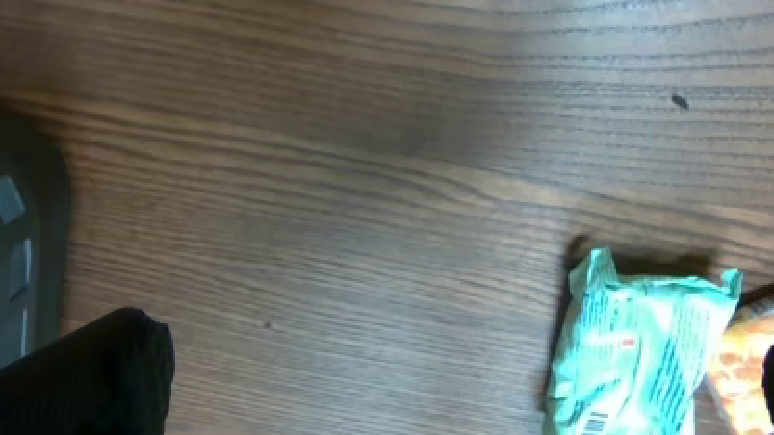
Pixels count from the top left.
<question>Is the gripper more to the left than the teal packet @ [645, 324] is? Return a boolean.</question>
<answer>True</answer>
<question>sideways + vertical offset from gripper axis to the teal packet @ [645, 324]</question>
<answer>8 centimeters right and 12 centimeters down</answer>
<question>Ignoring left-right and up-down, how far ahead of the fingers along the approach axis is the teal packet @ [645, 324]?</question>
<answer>Approx. 13 centimeters</answer>
